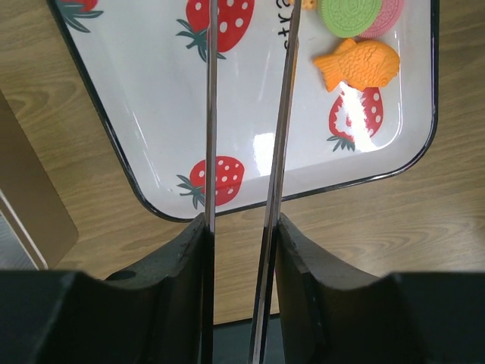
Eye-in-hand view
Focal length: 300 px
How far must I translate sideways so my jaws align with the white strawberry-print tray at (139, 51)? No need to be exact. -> 81 mm left
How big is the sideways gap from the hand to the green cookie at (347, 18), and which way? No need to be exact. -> 73 mm right
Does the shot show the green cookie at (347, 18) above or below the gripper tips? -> above
